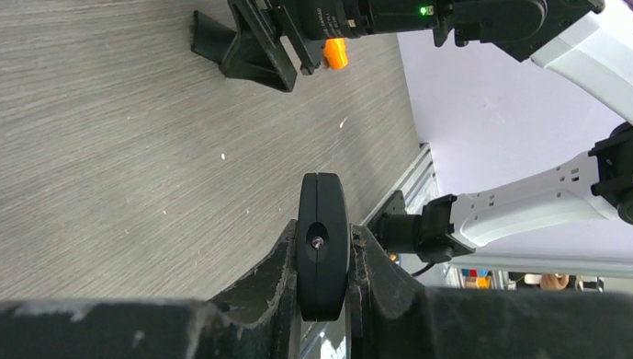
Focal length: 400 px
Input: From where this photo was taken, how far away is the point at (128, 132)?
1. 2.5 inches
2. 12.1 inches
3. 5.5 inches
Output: 2
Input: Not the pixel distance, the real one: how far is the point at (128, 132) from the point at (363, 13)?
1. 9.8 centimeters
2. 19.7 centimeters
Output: 2
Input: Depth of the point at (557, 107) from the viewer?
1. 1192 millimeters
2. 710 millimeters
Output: 2
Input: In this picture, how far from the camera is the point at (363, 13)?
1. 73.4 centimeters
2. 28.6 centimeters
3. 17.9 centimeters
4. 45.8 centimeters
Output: 2
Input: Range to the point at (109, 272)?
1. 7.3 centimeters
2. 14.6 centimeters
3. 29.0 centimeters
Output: 3
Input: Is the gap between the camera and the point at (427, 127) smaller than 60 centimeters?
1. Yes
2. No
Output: 2
